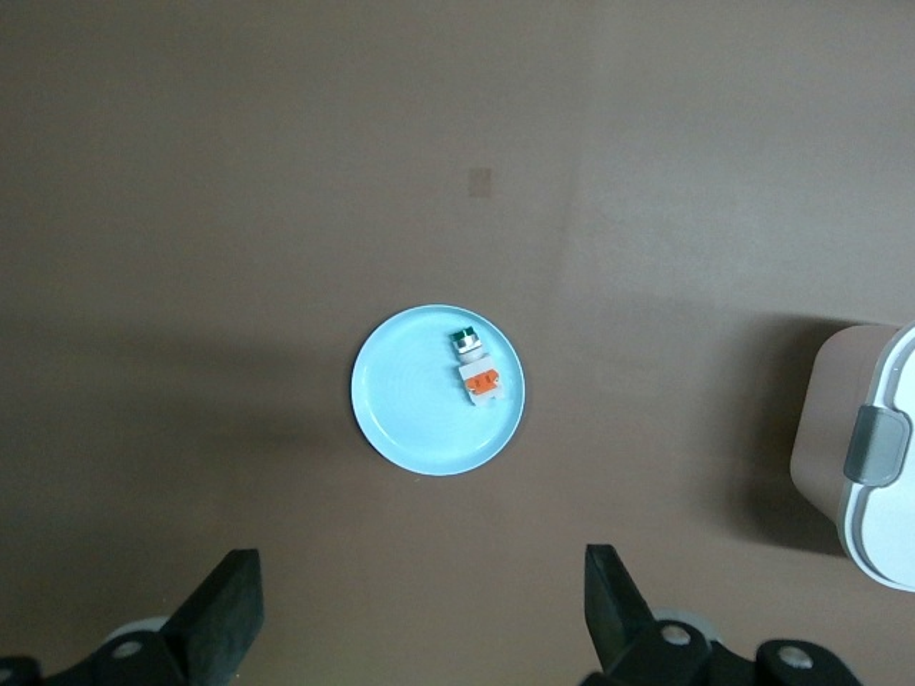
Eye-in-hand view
Where is the light blue plate near x=418, y=415 left-right relative to the gripper fingers, and how far (centimetres)? Answer in JSON. Positive means right.

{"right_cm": -4.0}

Along the line the hand is pointing, how far ahead of the fingertips does the light blue plate near x=418, y=415 lie (centimetres)? Answer in JSON.

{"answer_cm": 43.7}

